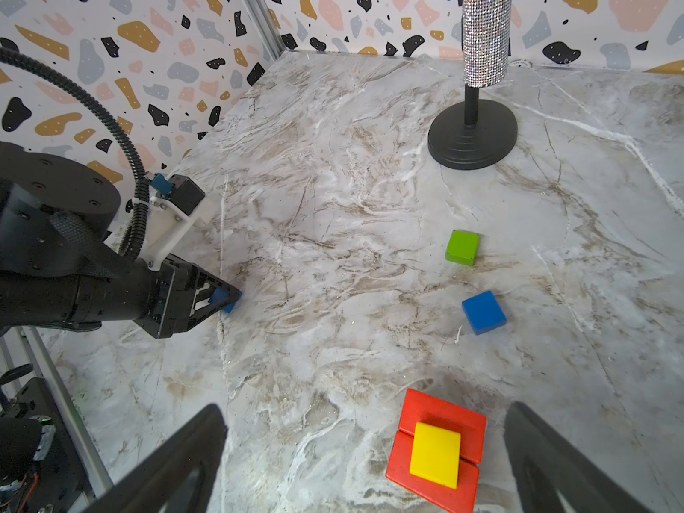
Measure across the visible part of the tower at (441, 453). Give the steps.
Physical size ≈ 6.0 cm
Edge pixels: (394, 441), (480, 463)
Size in pixels = sqrt((480 - 394)^2 + (463 - 441)^2) = 89 px
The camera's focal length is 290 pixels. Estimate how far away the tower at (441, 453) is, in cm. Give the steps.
Distance from the camera = focal length * physical size / size in pixels = 290 * 6.0 / 89 = 19.6 cm
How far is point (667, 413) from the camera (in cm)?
21.4
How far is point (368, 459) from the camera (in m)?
0.253
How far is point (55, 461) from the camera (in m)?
0.327
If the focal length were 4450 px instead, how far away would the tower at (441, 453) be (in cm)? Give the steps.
Distance from the camera = focal length * physical size / size in pixels = 4450 * 6.0 / 89 = 300.0 cm
